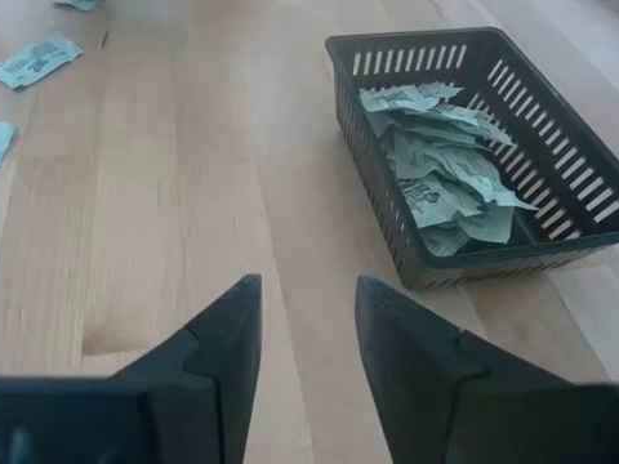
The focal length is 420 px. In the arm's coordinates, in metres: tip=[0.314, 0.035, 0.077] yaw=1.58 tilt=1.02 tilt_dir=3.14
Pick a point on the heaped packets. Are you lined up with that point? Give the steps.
Heaped packets: at (445, 168)
Going straight down, the gripper lands at: (293, 400)
Offset right in the picture ≈ 0.079 m
Offset up in the picture ≈ 0.104 m
Picture right, in the arm's axes = (cos(yaw), sin(yaw)) = (cos(1.58), sin(1.58)) = (-0.009, 1.000)
Picture up, in the arm's axes = (-sin(yaw), cos(yaw)) = (-1.000, -0.009)
Move = offset right × picture right + offset up × picture up = 0.079 × (-0.009, 1.000) + 0.104 × (-1.000, -0.009) = (-0.105, 0.078) m
New position = tip + move = (0.314, 0.035) + (-0.105, 0.078) = (0.209, 0.113) m
Distance to move = √((-0.105)² + 0.078²) = 0.131 m
Lined up (within 0.02 m)? 0.131 ≥ 0.02, so no
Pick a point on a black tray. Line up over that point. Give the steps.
Black tray: at (580, 181)
Going straight down, the gripper lands at: (293, 400)
Offset right in the picture ≈ 0.144 m
Offset up in the picture ≈ 0.094 m
Picture right, in the arm's axes = (cos(yaw), sin(yaw)) = (cos(1.58), sin(1.58)) = (-0.009, 1.000)
Picture up, in the arm's axes = (-sin(yaw), cos(yaw)) = (-1.000, -0.009)
Move = offset right × picture right + offset up × picture up = 0.144 × (-0.009, 1.000) + 0.094 × (-1.000, -0.009) = (-0.095, 0.143) m
New position = tip + move = (0.314, 0.035) + (-0.095, 0.143) = (0.219, 0.178) m
Distance to move = √((-0.095)² + 0.143²) = 0.172 m
Lined up already (within 0.02 m)? 0.172 ≥ 0.02, so no
